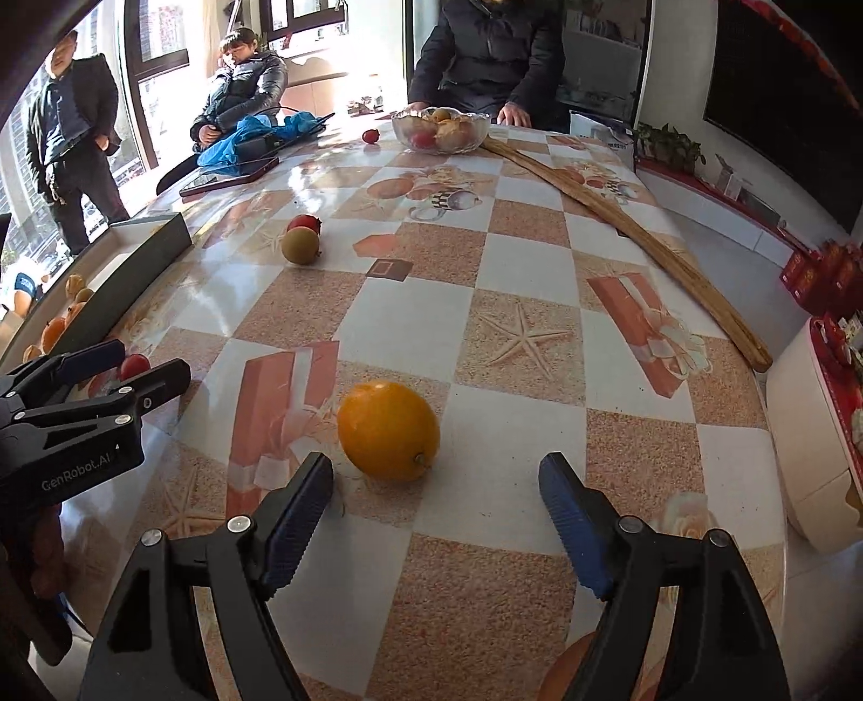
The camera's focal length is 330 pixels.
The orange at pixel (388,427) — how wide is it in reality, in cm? Something like 3.4 centimetres.
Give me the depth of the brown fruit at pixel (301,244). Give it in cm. Around 18.6 centimetres.
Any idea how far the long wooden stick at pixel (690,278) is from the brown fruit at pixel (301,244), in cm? Just about 26.6 centimetres.
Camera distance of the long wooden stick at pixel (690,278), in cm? Approximately 18.0 centimetres.
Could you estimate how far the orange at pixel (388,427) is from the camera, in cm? I'd say 9.9 centimetres.
